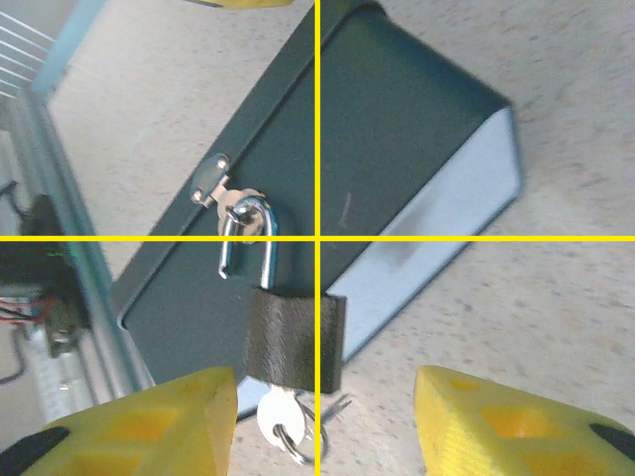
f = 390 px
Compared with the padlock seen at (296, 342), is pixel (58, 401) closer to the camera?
No.
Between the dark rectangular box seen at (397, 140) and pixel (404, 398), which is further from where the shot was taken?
Pixel (404, 398).
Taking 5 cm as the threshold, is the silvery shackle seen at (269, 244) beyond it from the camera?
Yes.
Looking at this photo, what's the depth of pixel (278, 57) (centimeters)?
14.0 cm.
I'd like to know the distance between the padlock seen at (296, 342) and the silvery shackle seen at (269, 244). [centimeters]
3.3 cm.
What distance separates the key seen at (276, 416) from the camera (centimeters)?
12.1 cm.
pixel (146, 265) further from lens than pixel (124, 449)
Yes.
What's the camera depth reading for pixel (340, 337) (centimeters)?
11.3 cm.
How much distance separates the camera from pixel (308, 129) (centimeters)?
13.2 cm.
